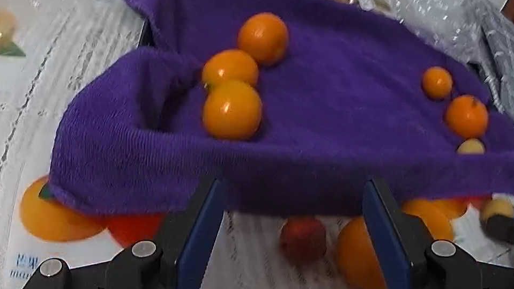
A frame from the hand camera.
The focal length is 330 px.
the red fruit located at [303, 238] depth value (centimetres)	14
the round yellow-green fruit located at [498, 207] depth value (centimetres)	20
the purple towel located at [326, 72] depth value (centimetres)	28
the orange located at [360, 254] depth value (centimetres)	14
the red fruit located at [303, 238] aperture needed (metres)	0.02
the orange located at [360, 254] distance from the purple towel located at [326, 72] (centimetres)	17
